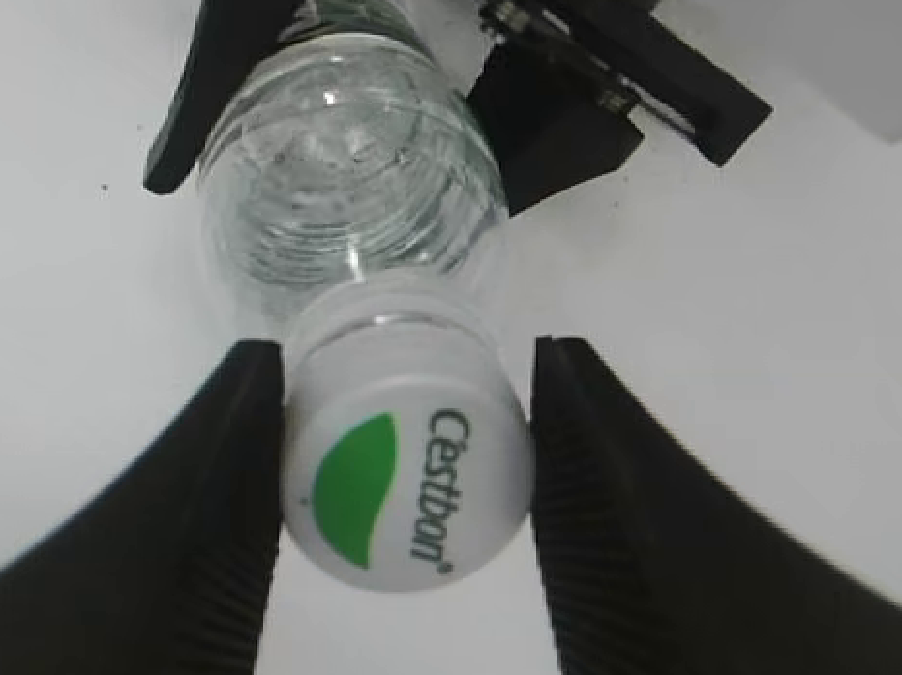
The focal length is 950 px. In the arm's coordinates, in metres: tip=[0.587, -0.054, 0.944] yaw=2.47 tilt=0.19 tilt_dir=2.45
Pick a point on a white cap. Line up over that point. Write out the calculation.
White cap: at (403, 480)
Spot straight below the gripper: (411, 417)
Error right in the image ≈ -0.003 m
Error up in the image ≈ -0.004 m
Image right, in the arm's axes = (cos(yaw), sin(yaw)) = (cos(2.47), sin(2.47)) = (-0.783, 0.622)
Image up, in the arm's axes = (-sin(yaw), cos(yaw)) = (-0.622, -0.783)
Move = error right × image right + error up × image up = -0.003 × (-0.783, 0.622) + (-0.004) × (-0.622, -0.783) = (0.005, 0.001) m
Goal = tip + move = (0.587, -0.054) + (0.005, 0.001) = (0.592, -0.053) m
Length of the move = √(0.005² + 0.001²) = 0.005 m
Lined up before the move (within 0.02 m)? 0.005 < 0.02, so yes
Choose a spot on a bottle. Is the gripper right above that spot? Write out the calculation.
Bottle: at (349, 176)
Spot straight below the gripper: (411, 417)
Error right in the image ≈ 0.002 m
Error up in the image ≈ 0.008 m
Image right, in the arm's axes = (cos(yaw), sin(yaw)) = (cos(2.47), sin(2.47)) = (-0.783, 0.622)
Image up, in the arm's axes = (-sin(yaw), cos(yaw)) = (-0.622, -0.783)
Move = error right × image right + error up × image up = 0.002 × (-0.783, 0.622) + 0.008 × (-0.622, -0.783) = (-0.007, -0.005) m
Goal = tip + move = (0.587, -0.054) + (-0.007, -0.005) = (0.580, -0.059) m
Length of the move = √((-0.007)² + (-0.005)²) = 0.009 m
Lined up (within 0.02 m)? 0.009 < 0.02, so yes
